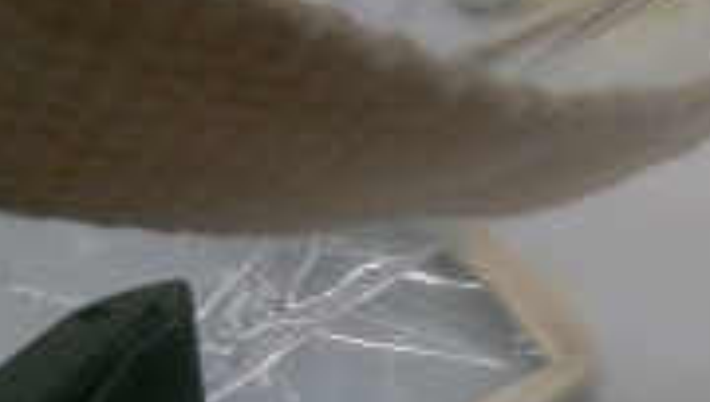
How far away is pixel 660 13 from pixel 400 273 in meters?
0.075

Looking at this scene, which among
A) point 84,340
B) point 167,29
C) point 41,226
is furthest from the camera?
point 41,226

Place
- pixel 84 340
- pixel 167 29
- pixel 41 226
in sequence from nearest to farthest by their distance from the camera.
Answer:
pixel 167 29 < pixel 84 340 < pixel 41 226

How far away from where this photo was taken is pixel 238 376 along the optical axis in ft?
0.557

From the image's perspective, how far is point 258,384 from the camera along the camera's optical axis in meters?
0.168

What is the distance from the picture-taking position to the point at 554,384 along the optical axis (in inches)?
6.30

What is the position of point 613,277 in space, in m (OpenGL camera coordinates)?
(0.060, -0.018, -0.193)

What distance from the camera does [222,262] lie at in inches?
7.44

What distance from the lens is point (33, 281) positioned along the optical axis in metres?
0.189

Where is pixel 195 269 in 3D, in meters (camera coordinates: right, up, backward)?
(-0.033, -0.015, -0.189)

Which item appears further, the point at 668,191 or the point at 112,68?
the point at 668,191

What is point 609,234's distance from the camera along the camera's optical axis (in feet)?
0.666

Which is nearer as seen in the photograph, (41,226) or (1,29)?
(1,29)

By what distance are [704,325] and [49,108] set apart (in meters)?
0.170

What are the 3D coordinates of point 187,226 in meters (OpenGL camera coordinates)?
(-0.010, -0.002, -0.054)

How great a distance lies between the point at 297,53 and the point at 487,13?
0.246 meters

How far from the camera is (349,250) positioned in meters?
0.186

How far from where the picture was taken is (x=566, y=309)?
180mm

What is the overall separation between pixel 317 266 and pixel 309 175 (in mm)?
137

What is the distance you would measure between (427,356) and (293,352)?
27 mm

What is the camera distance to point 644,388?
17.0 cm

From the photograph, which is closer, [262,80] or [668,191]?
[262,80]
